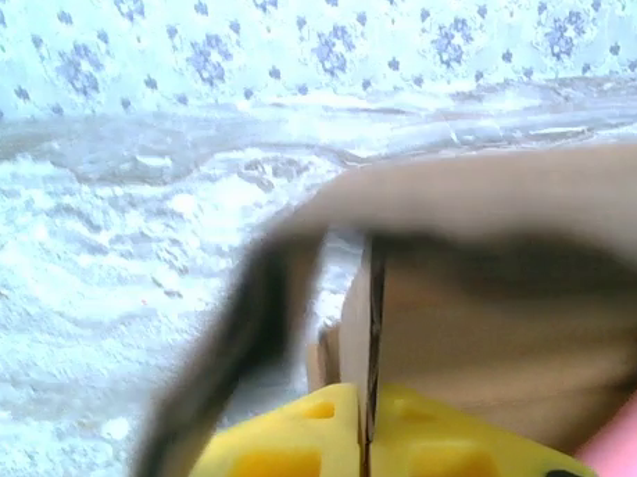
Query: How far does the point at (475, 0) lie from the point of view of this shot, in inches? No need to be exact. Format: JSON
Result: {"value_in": 19}
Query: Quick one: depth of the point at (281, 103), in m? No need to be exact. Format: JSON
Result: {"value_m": 0.50}
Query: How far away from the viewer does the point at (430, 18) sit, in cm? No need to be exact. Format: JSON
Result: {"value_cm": 50}
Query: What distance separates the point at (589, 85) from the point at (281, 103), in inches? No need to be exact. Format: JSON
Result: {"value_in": 12}
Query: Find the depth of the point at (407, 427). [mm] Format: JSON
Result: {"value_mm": 74}
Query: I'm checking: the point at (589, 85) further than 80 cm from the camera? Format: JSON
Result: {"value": false}
